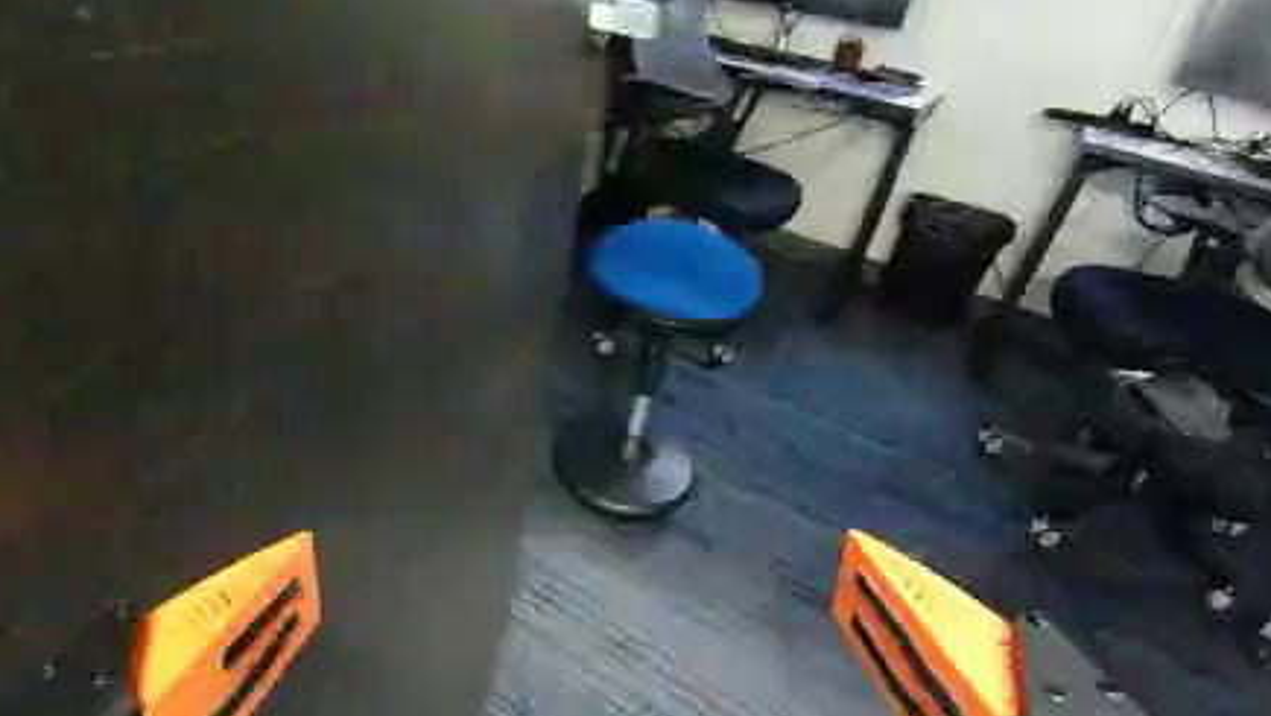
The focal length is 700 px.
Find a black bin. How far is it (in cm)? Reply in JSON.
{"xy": [945, 261], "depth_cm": 253.2}
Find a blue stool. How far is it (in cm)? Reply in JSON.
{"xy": [676, 273], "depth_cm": 124.2}
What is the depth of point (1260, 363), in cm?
134.8
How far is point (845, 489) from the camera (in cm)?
169.6
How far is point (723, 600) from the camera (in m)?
1.351
